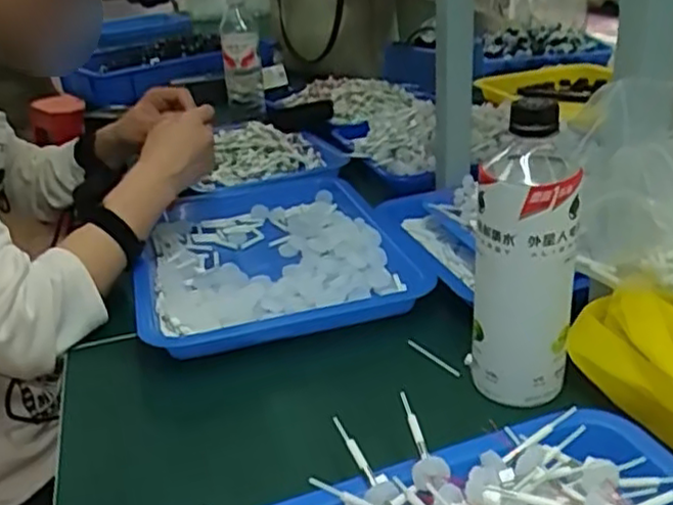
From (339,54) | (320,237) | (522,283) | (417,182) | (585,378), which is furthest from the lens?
(339,54)

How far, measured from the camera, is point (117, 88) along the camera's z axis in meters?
1.36

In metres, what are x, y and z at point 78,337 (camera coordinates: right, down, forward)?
(-0.229, 0.076, 0.623)

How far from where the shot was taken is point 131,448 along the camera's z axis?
0.57 m

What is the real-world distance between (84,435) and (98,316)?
0.347 feet

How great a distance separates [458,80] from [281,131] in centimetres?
33.4

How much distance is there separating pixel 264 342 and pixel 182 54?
3.119 ft

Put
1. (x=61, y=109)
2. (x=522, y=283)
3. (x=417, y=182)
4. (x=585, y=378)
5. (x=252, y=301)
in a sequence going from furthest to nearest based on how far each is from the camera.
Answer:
(x=61, y=109)
(x=417, y=182)
(x=252, y=301)
(x=585, y=378)
(x=522, y=283)

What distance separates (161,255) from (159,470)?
0.865 feet

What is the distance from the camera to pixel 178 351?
580 millimetres

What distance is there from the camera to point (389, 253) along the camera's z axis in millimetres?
708

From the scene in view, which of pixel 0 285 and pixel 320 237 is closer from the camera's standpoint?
pixel 0 285

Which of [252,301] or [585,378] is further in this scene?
[252,301]

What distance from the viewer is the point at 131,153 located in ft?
2.84

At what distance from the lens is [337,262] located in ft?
2.33

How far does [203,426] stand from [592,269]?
1.079 feet

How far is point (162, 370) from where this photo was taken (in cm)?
59.5

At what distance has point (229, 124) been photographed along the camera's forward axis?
121.0cm

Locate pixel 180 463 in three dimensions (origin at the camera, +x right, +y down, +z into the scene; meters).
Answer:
(-0.127, 0.172, 0.571)

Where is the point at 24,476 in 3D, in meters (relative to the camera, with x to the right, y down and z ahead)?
(-0.336, 0.241, 0.754)

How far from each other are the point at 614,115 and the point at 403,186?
1.365 ft

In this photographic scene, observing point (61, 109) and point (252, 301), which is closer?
point (252, 301)

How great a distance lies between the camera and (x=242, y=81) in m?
1.17
